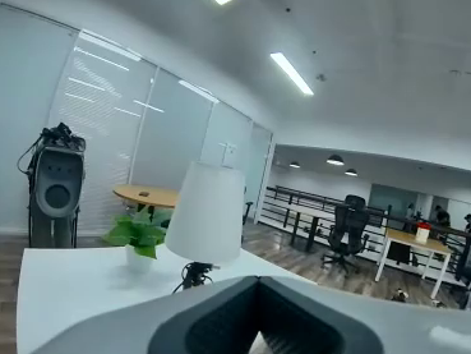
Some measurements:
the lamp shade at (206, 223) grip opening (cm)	12
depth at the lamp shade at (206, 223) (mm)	323
